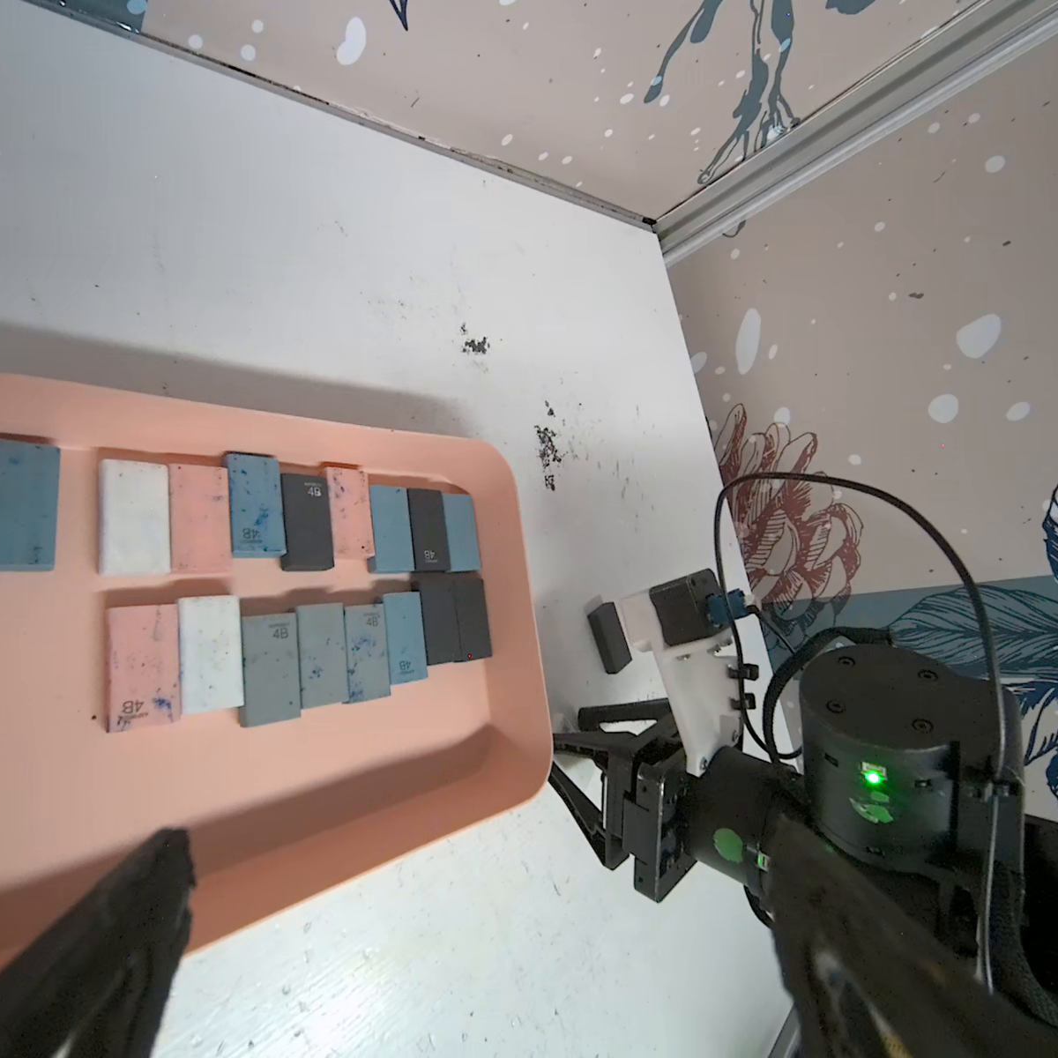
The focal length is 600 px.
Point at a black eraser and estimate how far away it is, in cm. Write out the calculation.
Location: (306, 556)
Endpoints: (307, 475), (307, 570)
Span in the image = 570 - 475 = 95 px
Actual span ≈ 4.5 cm
Distance from the camera = focal length · actual span / span in the image = 600 · 4.5 / 95 = 28.4 cm
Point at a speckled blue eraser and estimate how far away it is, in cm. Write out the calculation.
Location: (12, 538)
Endpoints: (10, 570), (21, 441)
Span in the image = √((21 - 10)² + (570 - 441)²) = 129 px
Actual span ≈ 4.5 cm
Distance from the camera = focal length · actual span / span in the image = 600 · 4.5 / 129 = 20.9 cm
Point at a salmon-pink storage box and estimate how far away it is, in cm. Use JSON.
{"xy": [18, 799], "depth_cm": 20.8}
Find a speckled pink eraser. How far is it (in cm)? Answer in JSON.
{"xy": [141, 626], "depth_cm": 23.6}
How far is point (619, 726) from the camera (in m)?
0.41
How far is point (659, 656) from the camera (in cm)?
30.5
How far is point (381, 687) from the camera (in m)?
0.30
